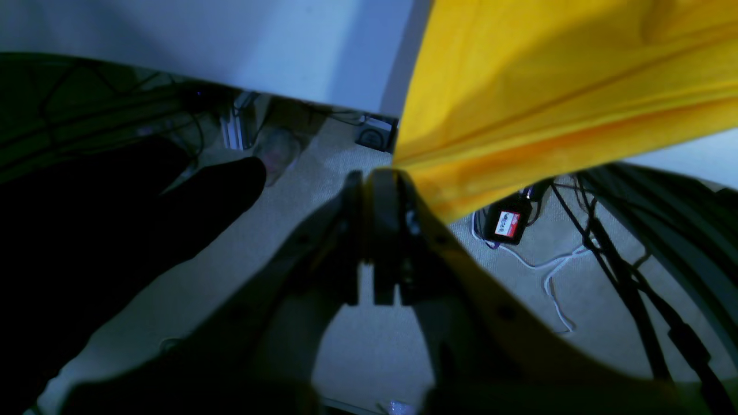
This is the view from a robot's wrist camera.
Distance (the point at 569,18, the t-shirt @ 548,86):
1.0 inches
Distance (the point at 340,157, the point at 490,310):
33.0 inches
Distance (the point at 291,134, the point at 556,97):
30.8 inches
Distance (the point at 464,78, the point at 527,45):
1.1 inches
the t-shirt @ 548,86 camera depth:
5.2 inches
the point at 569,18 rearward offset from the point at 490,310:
2.3 inches
